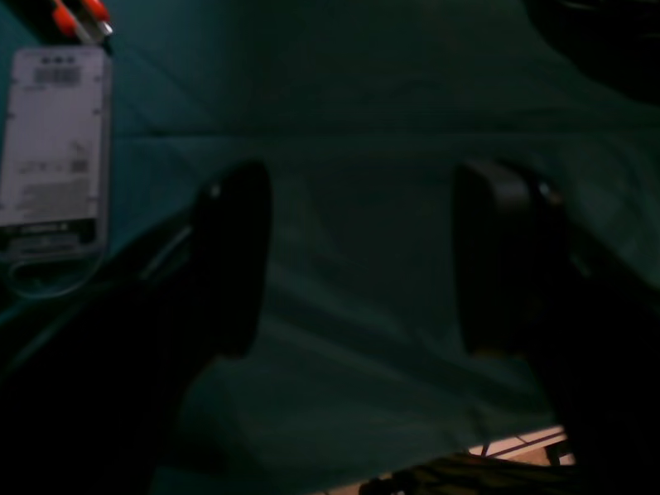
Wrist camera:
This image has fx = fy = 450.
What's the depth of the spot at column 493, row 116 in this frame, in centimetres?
Somewhere near 29.8 centimetres.
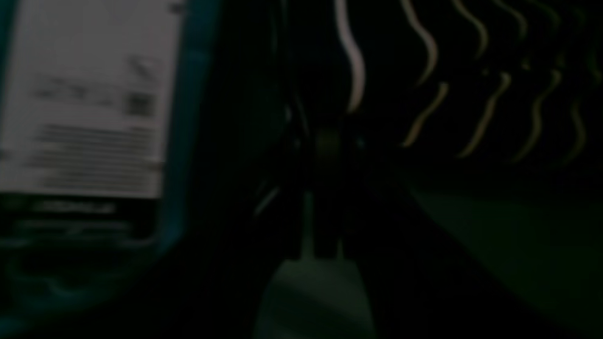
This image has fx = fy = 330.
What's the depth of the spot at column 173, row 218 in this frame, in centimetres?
Somewhere near 12.3 centimetres.
